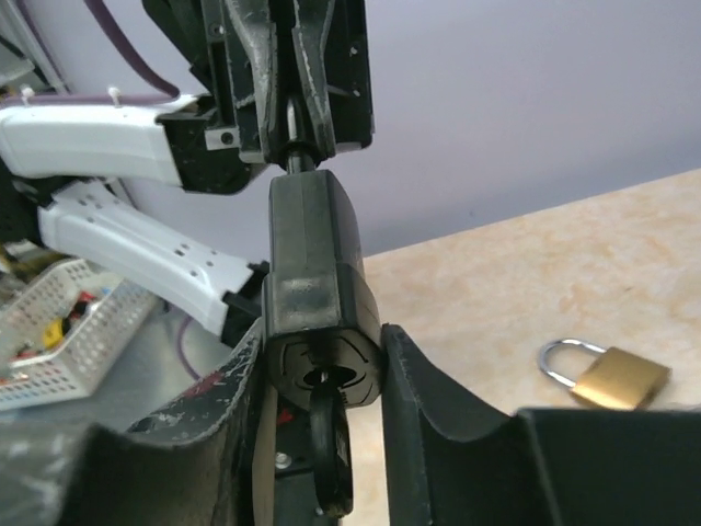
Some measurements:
From the viewpoint of this photo, the spot at pixel 691,50 is 621mm away.
From the camera's viewpoint, the closer of the spot at pixel 338,37 and the spot at pixel 629,306 is the spot at pixel 338,37.
Of the spot at pixel 53,241 and the spot at pixel 536,254, nearest the camera position is the spot at pixel 53,241.
The spot at pixel 52,399 sits deeper in the scene than the spot at pixel 211,288, by 211mm.
The vector from the spot at pixel 52,399 to the spot at pixel 536,254 has a length of 666mm.
The distance separating the spot at pixel 53,241 and the spot at pixel 338,37 is roughly 374mm.
